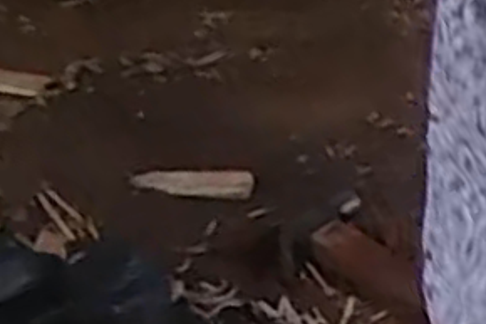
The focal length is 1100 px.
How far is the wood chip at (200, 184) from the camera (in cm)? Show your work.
Endpoints: (131, 184), (255, 184)
True size ≈ 9.6 cm
Size in pixels = 255 - 131 = 124 px
Depth = focal length * true size / size in pixels = 1100 * 9.6 / 124 = 85.2 cm
